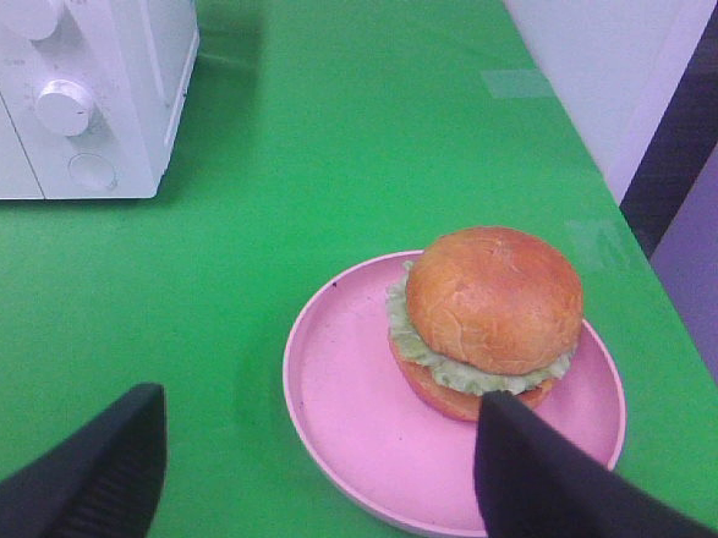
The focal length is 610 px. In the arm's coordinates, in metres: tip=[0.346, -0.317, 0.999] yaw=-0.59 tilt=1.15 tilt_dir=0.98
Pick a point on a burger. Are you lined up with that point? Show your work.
Burger: pixel (492, 316)
Going straight down, the gripper lands: below the image
Gap right in the image ≈ 0.094 m
Gap up in the image ≈ 0.153 m
Image right, in the arm's axes = (cos(yaw), sin(yaw)) = (cos(-0.59), sin(-0.59)) = (0.831, -0.556)
Image up, in the arm's axes = (-sin(yaw), cos(yaw)) = (0.556, 0.831)
Move = gap right * image right + gap up * image up = 0.094 * (0.831, -0.556) + 0.153 * (0.556, 0.831) = (0.163, 0.075) m
New position = tip + move = (0.346, -0.317) + (0.163, 0.075) = (0.509, -0.242) m
Distance to move = sqrt(0.163^2 + 0.075^2) = 0.179 m
Lined up (within 0.02 m)? 0.179 >= 0.02, so no
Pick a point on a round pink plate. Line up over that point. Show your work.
Round pink plate: pixel (351, 405)
Going straight down, the gripper lands: below the image
Gap right in the image ≈ 0.023 m
Gap up in the image ≈ 0.151 m
Image right, in the arm's axes = (cos(yaw), sin(yaw)) = (cos(-0.59), sin(-0.59)) = (0.831, -0.556)
Image up, in the arm's axes = (-sin(yaw), cos(yaw)) = (0.556, 0.831)
Move = gap right * image right + gap up * image up = 0.023 * (0.831, -0.556) + 0.151 * (0.556, 0.831) = (0.103, 0.113) m
New position = tip + move = (0.346, -0.317) + (0.103, 0.113) = (0.449, -0.204) m
Distance to move = sqrt(0.103^2 + 0.113^2) = 0.153 m
Already lined up (within 0.02 m)? 0.153 >= 0.02, so no
